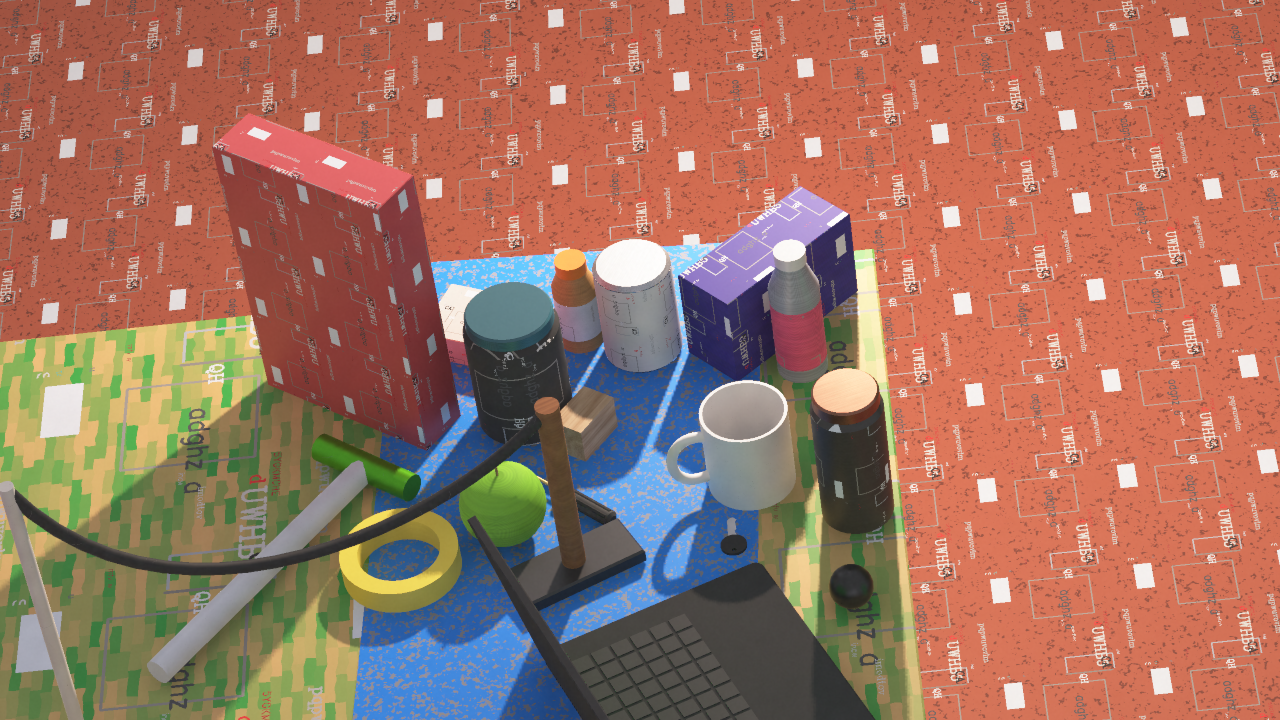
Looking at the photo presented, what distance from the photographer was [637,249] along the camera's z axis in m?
3.961

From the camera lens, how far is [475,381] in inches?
153.86

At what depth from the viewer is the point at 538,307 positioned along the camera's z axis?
3879 mm

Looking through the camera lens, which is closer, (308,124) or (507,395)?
(507,395)

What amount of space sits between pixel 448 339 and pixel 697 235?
123.7cm

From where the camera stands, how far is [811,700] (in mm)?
3652

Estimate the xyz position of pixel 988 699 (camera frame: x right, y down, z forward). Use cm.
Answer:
(37.9, 36.9, 460.5)

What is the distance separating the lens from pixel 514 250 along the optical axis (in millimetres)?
5241

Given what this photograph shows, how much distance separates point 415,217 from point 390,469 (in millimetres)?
249

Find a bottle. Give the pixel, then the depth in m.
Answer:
[576,302], 3.984 m

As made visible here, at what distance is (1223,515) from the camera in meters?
4.769

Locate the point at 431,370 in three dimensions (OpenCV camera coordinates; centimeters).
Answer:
(-19.2, 1.0, 391.3)

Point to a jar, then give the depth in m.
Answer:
[851,451], 3.732 m

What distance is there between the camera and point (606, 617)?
3.769 meters

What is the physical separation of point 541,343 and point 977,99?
160.3 centimetres

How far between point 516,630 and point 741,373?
1.203 ft

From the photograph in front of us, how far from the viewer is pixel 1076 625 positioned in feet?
15.324

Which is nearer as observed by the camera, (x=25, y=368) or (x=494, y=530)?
(x=494, y=530)
